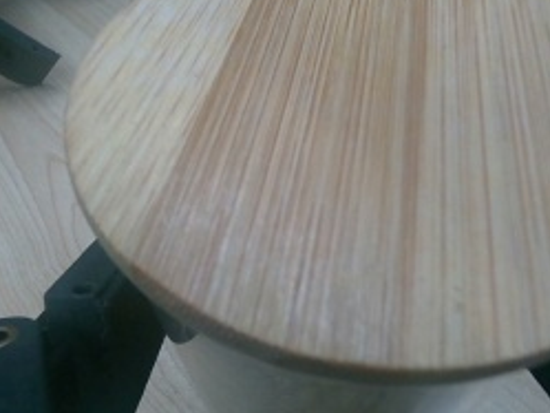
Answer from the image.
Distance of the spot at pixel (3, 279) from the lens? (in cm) Depth: 15.9 centimetres.
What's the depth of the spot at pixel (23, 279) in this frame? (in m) The spot at pixel (23, 279) sits about 0.159 metres away.
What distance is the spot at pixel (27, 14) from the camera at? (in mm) The camera is 268 millimetres from the spot at pixel (27, 14).
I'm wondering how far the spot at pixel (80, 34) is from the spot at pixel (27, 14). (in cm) Around 3.9 centimetres, point to point.
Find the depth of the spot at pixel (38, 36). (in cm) Maybe 25.4 centimetres.
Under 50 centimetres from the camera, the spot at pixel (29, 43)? yep
